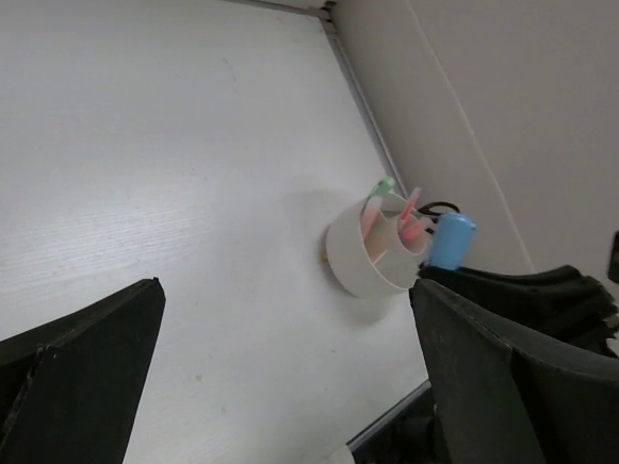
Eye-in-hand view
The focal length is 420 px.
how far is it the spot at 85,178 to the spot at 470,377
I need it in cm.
Roughly 47.2 centimetres in a straight line.
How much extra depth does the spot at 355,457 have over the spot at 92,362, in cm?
Looks like 43.3 centimetres.
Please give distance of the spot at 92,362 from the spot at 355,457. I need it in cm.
51.9 centimetres
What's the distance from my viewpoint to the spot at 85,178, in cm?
Close to 46.0 centimetres.
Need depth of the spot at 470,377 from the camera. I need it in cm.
Maybe 10.0 centimetres.
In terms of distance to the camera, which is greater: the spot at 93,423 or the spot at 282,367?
The spot at 282,367.
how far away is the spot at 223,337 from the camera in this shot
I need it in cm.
The depth is 49.1 centimetres.
